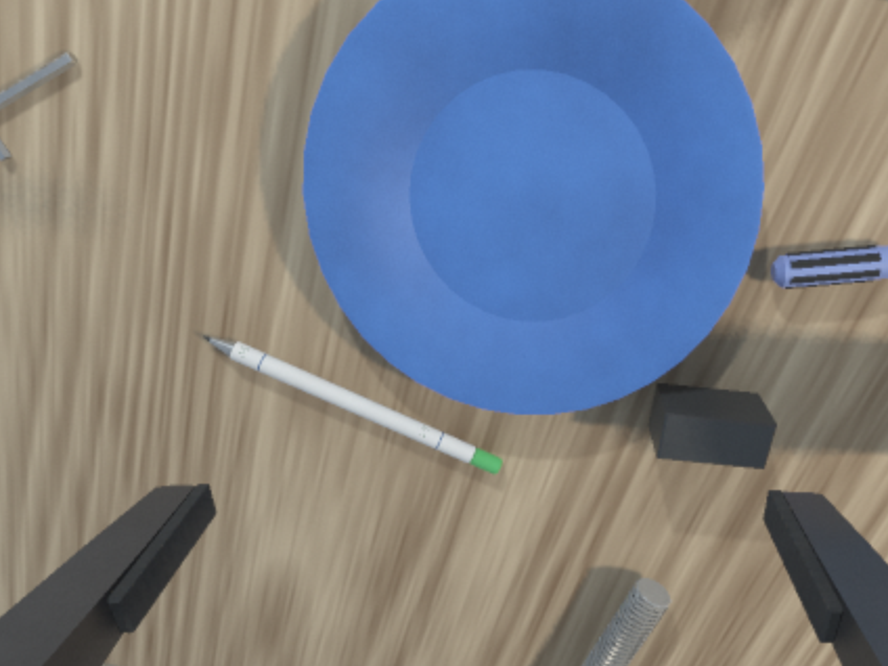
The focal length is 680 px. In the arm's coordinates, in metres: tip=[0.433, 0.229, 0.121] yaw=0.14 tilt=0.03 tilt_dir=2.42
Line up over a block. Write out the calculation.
Block: pixel (711, 426)
Going straight down, the gripper lands at: (527, 266)
Error right in the image ≈ 0.078 m
Error up in the image ≈ -0.057 m
Image right, in the arm's axes = (cos(yaw), sin(yaw)) = (cos(0.14), sin(0.14)) = (0.990, 0.140)
Image up, in the arm's axes = (-sin(yaw), cos(yaw)) = (-0.140, 0.990)
Move = error right · image right + error up · image up = 0.078 · (0.990, 0.140) + (-0.057) · (-0.140, 0.990) = (0.085, -0.046) m
Goal = tip + move = (0.433, 0.229) + (0.085, -0.046) = (0.518, 0.183) m
Length of the move = √(0.085² + (-0.046)²) = 0.097 m
Lined up before moving (within 0.02 m)? 0.097 ≥ 0.02, so no
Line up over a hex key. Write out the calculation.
Hex key: pixel (26, 89)
Going straight down, the gripper lands at: (527, 266)
Error right in the image ≈ -0.191 m
Error up in the image ≈ 0.066 m
Image right, in the arm's axes = (cos(yaw), sin(yaw)) = (cos(0.14), sin(0.14)) = (0.990, 0.140)
Image up, in the arm's axes = (-sin(yaw), cos(yaw)) = (-0.140, 0.990)
Move = error right · image right + error up · image up = -0.191 · (0.990, 0.140) + 0.066 · (-0.140, 0.990) = (-0.198, 0.039) m
Goal = tip + move = (0.433, 0.229) + (-0.198, 0.039) = (0.235, 0.268) m
Length of the move = √((-0.198)² + 0.039²) = 0.202 m
Lined up before moving (within 0.02 m)? 0.202 ≥ 0.02, so no
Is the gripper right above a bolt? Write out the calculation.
Bolt: pixel (606, 664)
Going straight down, the gripper lands at: (527, 266)
Error right in the image ≈ 0.043 m
Error up in the image ≈ -0.203 m
Image right, in the arm's axes = (cos(yaw), sin(yaw)) = (cos(0.14), sin(0.14)) = (0.990, 0.140)
Image up, in the arm's axes = (-sin(yaw), cos(yaw)) = (-0.140, 0.990)
Move = error right · image right + error up · image up = 0.043 · (0.990, 0.140) + (-0.203) · (-0.140, 0.990) = (0.071, -0.195) m
Goal = tip + move = (0.433, 0.229) + (0.071, -0.195) = (0.504, 0.034) m
Length of the move = √(0.071² + (-0.195)²) = 0.208 m
Lined up (within 0.02 m)? 0.208 ≥ 0.02, so no
